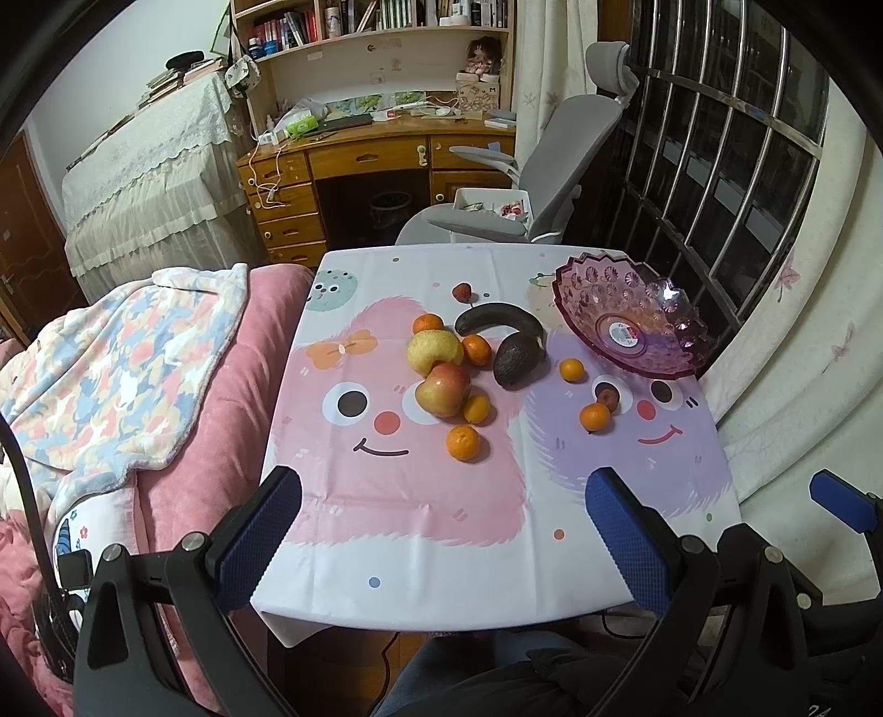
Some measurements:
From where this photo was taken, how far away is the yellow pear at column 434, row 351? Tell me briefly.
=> The camera is 41.8 centimeters from the yellow pear at column 434, row 351.
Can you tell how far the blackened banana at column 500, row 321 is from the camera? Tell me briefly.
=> 51.0 centimeters.
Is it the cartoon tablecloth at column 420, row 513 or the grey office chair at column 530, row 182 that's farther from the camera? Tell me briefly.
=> The grey office chair is further.
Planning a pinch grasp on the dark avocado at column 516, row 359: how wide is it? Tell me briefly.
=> Looks like 5.5 centimeters.
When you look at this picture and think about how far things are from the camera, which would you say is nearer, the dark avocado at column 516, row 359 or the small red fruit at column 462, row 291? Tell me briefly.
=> Closer: the dark avocado
